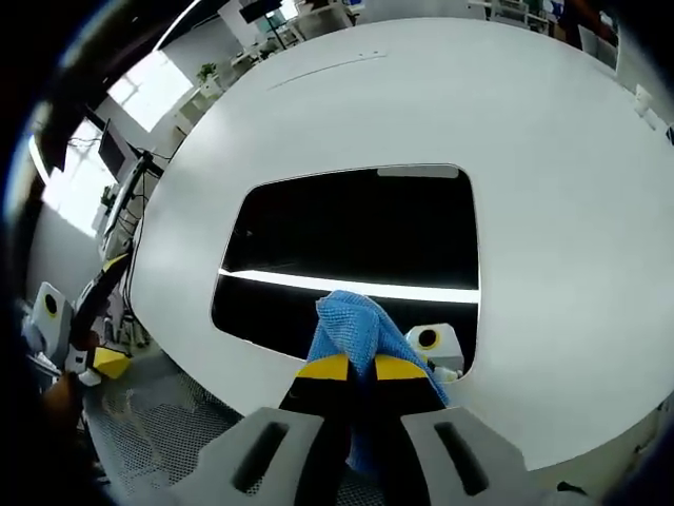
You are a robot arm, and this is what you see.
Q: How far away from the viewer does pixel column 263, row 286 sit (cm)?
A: 17 centimetres
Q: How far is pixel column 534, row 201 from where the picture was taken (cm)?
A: 13 centimetres
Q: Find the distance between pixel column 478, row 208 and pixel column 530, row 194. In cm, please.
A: 5 centimetres
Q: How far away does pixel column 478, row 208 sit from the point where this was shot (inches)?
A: 6 inches
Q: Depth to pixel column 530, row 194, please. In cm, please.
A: 13 centimetres
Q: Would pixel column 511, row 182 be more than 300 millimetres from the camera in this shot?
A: No
